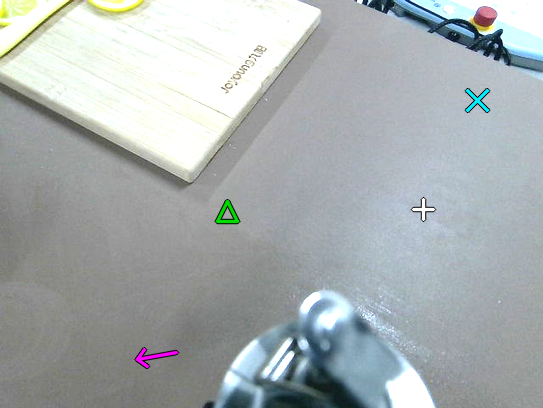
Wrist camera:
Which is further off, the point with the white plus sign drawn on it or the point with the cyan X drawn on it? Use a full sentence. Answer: When the point with the white plus sign drawn on it and the point with the cyan X drawn on it are compared by camera distance, the farther is the point with the cyan X drawn on it.
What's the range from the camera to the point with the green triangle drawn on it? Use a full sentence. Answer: The point with the green triangle drawn on it has a depth from the camera of 30.5 cm.
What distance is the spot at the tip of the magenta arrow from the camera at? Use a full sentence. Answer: The distance between the lens and the spot at the tip of the magenta arrow is 24.9 cm.
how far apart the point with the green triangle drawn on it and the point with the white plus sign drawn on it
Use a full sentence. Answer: Taking depth into account, the point with the green triangle drawn on it and the point with the white plus sign drawn on it are 15.8 cm apart.
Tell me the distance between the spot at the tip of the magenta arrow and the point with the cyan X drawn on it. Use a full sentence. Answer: The distance of the spot at the tip of the magenta arrow from the point with the cyan X drawn on it is about 37.1 cm.
